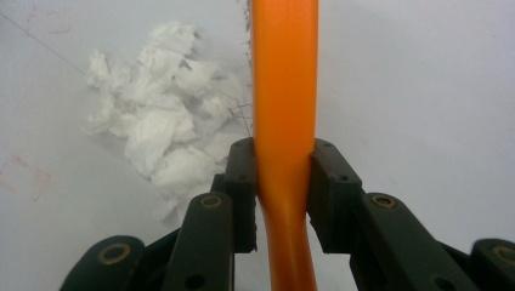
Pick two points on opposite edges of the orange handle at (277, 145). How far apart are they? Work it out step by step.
Physical span ≈ 2.0 cm
Edges: (255, 145), (312, 145)
Span in the image = 312 - 255 = 57 px
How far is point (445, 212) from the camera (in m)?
0.197
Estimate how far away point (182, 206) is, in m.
0.209
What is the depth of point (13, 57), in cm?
25.0
